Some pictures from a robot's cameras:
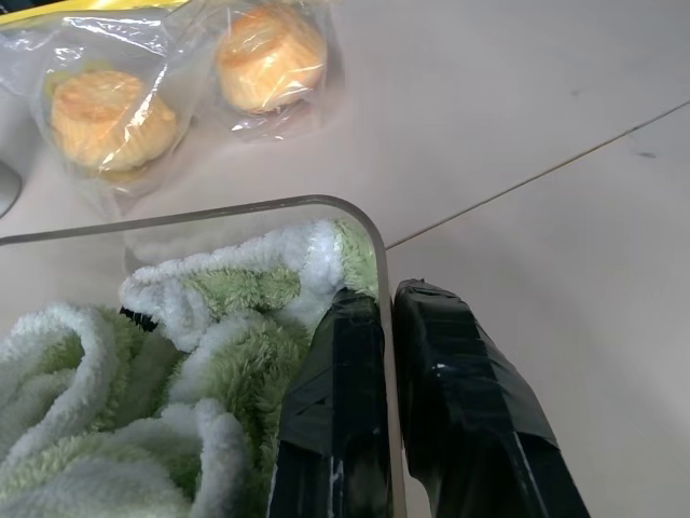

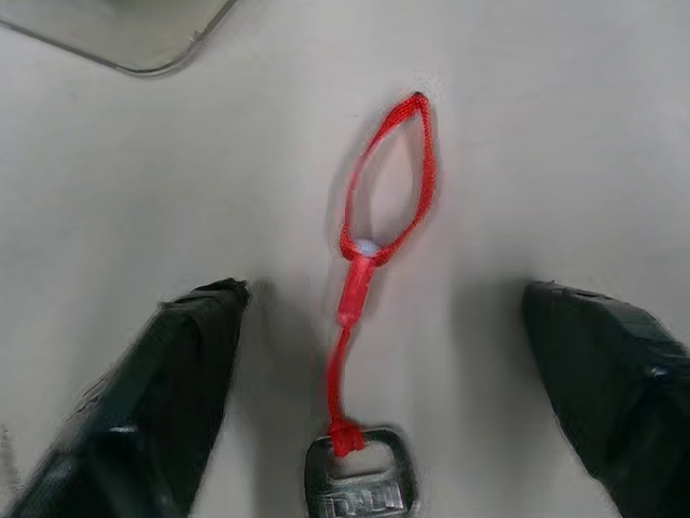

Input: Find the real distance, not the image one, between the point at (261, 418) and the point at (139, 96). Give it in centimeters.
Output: 10.7
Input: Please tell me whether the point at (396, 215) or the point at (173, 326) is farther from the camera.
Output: point at (396, 215)
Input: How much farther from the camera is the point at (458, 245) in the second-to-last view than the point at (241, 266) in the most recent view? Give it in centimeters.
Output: 7.9
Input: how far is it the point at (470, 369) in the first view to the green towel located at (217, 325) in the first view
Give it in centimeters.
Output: 6.1
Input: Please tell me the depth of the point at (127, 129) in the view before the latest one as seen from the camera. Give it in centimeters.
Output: 22.0
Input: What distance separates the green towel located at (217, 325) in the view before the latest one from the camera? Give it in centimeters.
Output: 9.9
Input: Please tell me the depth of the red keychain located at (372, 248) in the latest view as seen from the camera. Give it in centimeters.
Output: 10.1
